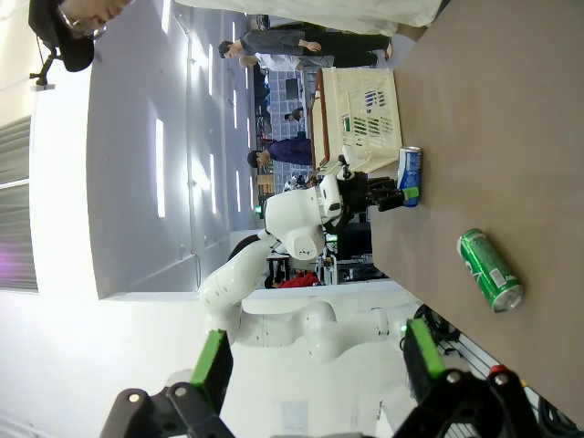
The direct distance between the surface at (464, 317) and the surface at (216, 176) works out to 5.14 m.
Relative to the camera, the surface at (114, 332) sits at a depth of 1.93 m.
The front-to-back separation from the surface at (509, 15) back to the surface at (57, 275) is 1.59 m.
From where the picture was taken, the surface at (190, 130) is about 4.12 m away.
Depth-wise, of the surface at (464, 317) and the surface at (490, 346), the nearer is the surface at (490, 346).
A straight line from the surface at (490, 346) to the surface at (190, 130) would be 4.29 m long.
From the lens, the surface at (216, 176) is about 5.34 m away.
